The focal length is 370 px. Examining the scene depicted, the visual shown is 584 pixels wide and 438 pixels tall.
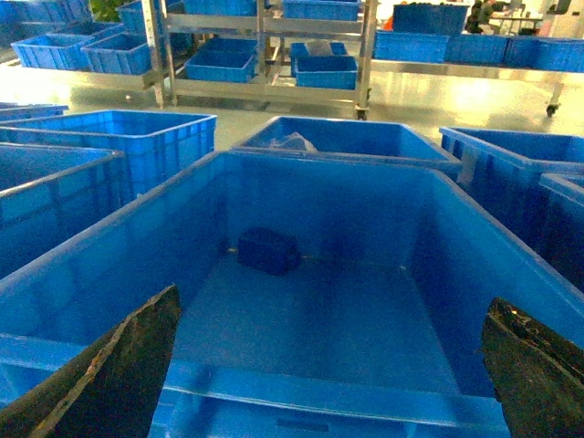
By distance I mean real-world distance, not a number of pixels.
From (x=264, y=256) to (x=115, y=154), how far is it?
24.7cm

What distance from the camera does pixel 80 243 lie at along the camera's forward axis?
9.58 inches

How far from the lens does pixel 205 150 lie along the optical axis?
0.949 m

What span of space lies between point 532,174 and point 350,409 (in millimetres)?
508

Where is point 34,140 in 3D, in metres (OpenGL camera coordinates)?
(-0.467, 0.154, -0.645)

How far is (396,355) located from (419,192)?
0.228 meters

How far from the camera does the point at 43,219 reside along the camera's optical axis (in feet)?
1.254

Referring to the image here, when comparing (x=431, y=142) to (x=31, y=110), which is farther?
(x=31, y=110)

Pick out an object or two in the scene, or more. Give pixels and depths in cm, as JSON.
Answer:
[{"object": "blue bin", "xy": [512, 275], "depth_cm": 27.8}]

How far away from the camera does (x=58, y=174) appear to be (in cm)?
40.4

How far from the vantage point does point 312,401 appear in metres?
0.150

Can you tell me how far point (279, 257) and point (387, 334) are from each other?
17.5cm

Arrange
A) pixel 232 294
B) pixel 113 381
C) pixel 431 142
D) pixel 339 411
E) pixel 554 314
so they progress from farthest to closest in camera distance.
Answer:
pixel 431 142, pixel 232 294, pixel 554 314, pixel 339 411, pixel 113 381

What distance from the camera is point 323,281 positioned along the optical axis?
0.517 metres

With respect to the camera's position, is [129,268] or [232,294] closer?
[129,268]

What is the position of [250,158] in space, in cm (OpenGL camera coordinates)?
(-7.2, 10.1, -53.4)

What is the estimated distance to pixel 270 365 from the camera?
37.8cm

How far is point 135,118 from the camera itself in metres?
1.029
